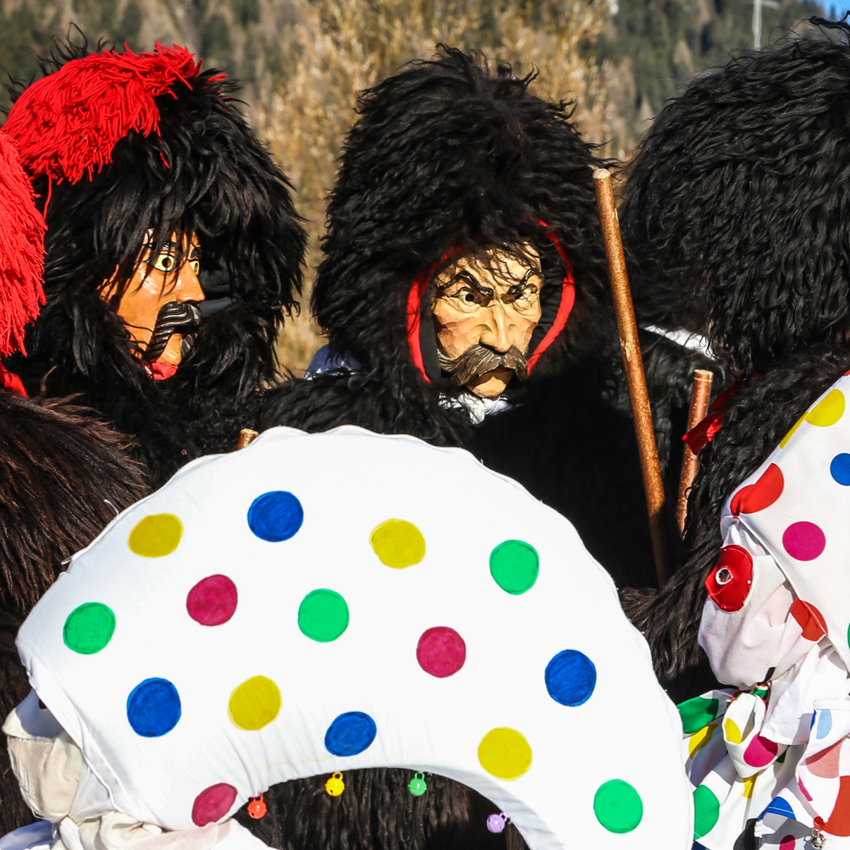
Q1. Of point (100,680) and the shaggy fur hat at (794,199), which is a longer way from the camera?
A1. the shaggy fur hat at (794,199)

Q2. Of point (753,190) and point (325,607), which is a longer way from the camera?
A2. point (753,190)

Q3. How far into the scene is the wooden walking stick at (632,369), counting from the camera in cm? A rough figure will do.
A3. 266 centimetres

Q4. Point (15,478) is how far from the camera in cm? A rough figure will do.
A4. 236 centimetres

